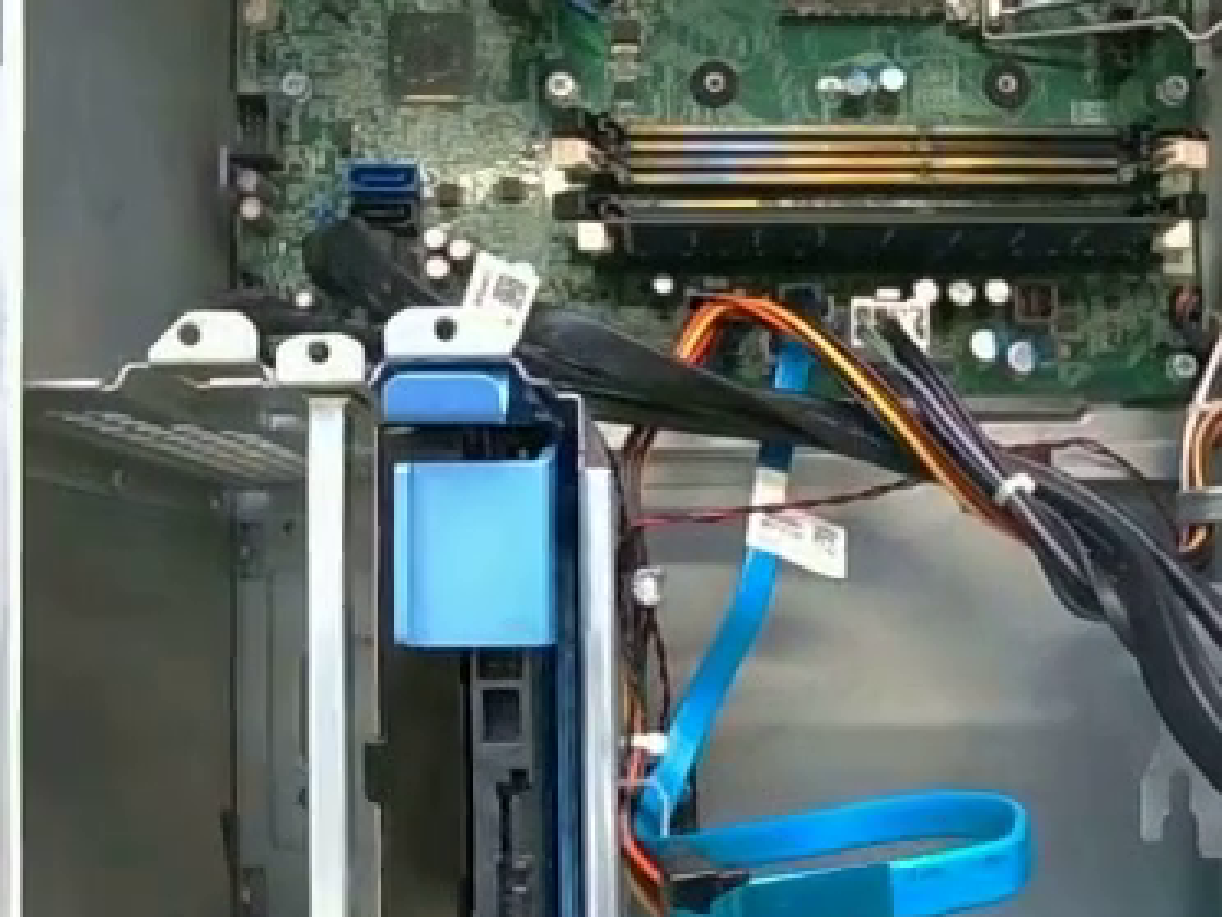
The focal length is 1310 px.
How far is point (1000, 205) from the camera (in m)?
0.326
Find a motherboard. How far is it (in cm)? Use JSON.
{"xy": [622, 27], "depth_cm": 32.8}
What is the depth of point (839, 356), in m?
0.279
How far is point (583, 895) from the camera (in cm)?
19.4
